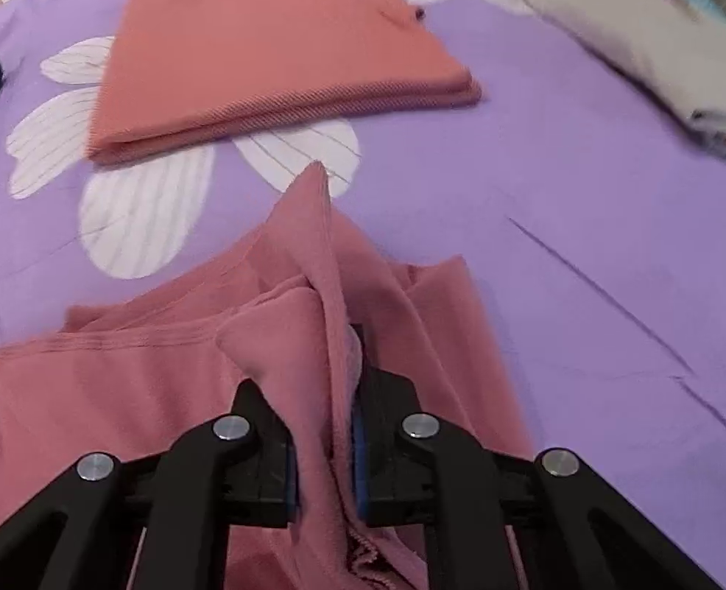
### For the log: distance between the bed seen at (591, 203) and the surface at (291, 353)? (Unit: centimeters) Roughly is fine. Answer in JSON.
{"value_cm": 16}

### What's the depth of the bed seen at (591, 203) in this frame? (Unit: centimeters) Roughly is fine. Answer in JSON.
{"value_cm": 19}

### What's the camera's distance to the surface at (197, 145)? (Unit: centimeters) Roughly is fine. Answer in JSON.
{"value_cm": 18}

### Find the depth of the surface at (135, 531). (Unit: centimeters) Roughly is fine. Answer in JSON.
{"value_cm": 7}

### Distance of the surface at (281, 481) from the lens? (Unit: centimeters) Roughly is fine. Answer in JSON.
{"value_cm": 7}

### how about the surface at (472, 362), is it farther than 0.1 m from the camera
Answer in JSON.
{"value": true}

